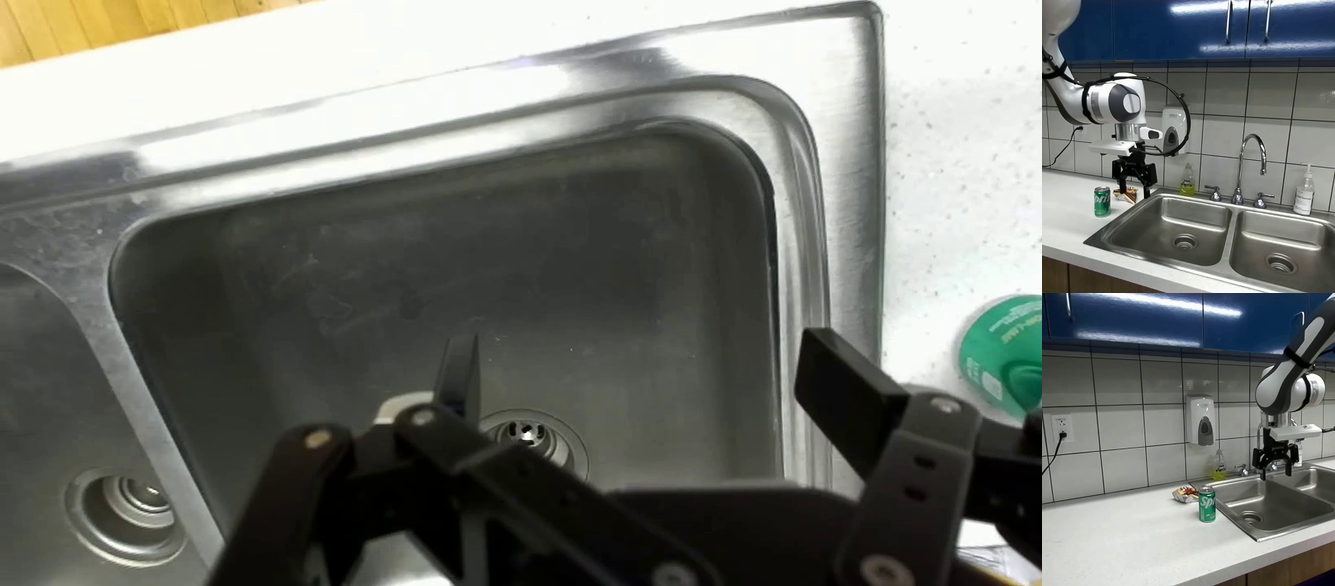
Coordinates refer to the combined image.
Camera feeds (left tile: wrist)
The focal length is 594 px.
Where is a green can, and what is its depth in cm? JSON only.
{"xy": [1004, 349], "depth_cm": 28.0}
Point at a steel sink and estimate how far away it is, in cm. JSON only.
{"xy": [855, 162], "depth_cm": 27.6}
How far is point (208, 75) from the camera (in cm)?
27.6
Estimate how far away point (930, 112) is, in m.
0.270
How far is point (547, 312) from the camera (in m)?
0.456
